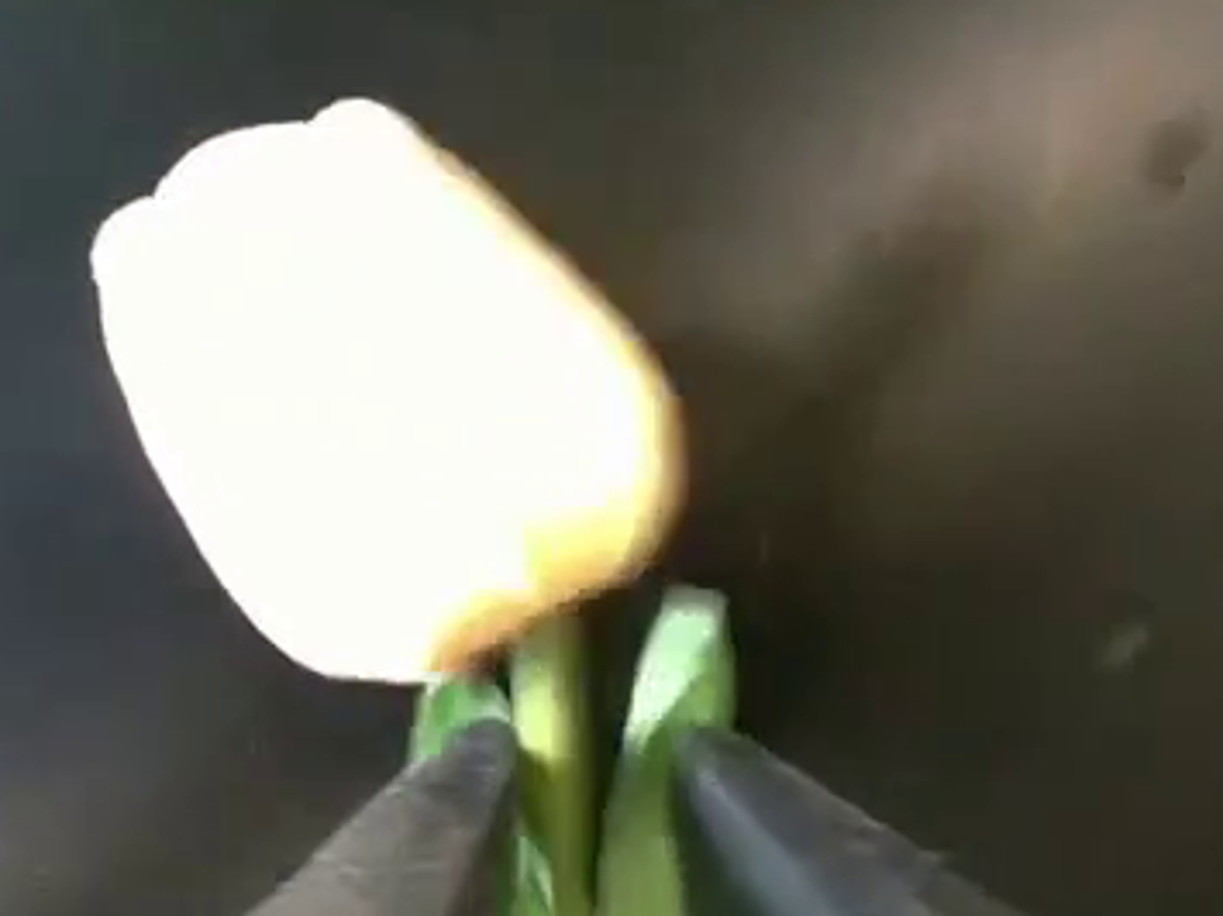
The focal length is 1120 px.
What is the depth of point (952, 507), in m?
0.111
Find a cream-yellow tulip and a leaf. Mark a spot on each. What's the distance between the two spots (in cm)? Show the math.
Cream-yellow tulip: pixel (377, 390), depth: about 8.4 cm
Leaf: pixel (666, 700), depth: about 10.4 cm
Difference in the image plane: about 3.5 cm
Depth difference = 10.4 - 8.4 = 2.0 cm
Distance = sqrt(difference in the image plane^2 + depth difference^2) = sqrt(3.5^2 + 2.0^2) = 4.0 cm
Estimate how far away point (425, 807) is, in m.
0.082
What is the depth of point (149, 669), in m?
0.116
